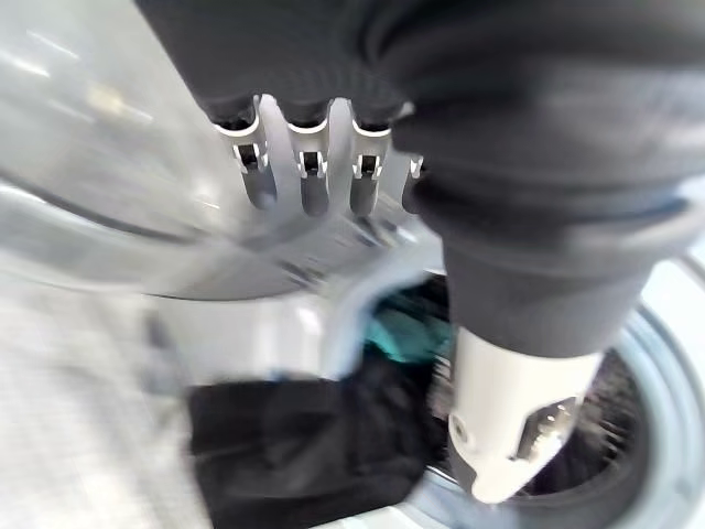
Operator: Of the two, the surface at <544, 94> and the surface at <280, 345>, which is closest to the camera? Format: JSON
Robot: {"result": "surface at <544, 94>"}
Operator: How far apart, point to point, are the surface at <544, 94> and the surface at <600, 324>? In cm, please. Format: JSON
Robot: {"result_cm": 4.6}
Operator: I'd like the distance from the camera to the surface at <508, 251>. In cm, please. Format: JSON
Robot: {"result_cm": 6.3}
